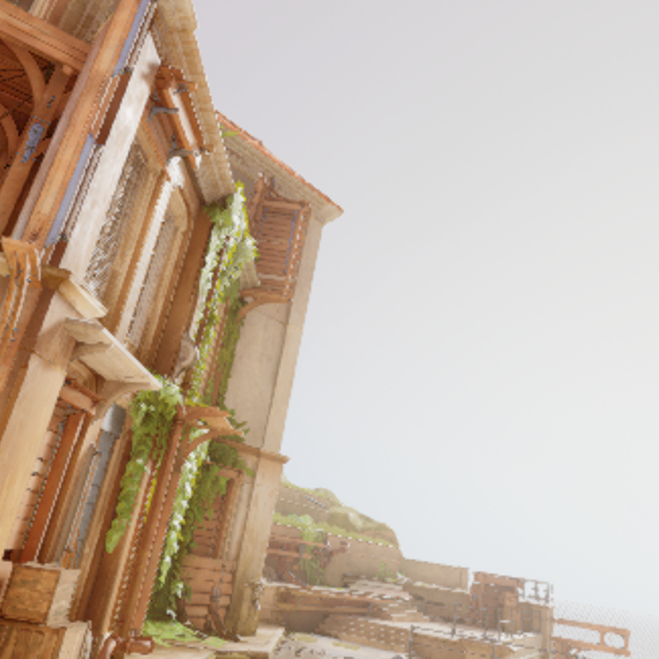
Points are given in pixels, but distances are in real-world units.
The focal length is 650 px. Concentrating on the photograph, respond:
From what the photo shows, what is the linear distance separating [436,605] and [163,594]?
17000 millimetres

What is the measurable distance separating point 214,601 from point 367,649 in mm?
5914

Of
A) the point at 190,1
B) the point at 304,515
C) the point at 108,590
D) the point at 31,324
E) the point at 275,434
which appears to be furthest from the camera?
the point at 304,515

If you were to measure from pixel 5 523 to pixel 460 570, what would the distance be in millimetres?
32844

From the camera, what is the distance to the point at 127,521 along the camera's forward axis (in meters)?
12.1

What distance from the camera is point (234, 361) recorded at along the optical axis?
18991 millimetres

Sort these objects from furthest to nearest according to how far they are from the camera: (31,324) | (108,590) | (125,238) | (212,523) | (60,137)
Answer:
(212,523) > (108,590) > (125,238) > (60,137) > (31,324)

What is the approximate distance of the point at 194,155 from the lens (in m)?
11.3

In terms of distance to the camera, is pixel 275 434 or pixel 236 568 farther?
pixel 275 434

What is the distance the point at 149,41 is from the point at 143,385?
511cm

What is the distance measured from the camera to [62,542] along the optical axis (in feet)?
32.3

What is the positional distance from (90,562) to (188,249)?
592 cm

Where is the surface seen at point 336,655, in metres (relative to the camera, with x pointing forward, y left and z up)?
(18.19, -0.25, -8.30)

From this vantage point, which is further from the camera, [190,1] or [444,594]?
[444,594]

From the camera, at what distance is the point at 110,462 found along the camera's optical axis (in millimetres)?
11875

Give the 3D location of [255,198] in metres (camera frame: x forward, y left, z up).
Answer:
(18.77, 2.14, 3.94)

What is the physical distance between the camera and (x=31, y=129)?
892 centimetres

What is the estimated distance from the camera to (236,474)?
1843 cm

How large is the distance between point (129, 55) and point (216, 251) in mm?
6277

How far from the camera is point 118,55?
25.5ft

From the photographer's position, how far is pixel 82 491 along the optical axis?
33.0 feet

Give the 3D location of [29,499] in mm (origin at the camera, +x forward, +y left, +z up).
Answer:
(9055, 3889, -2127)

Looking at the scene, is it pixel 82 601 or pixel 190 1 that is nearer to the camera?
pixel 190 1
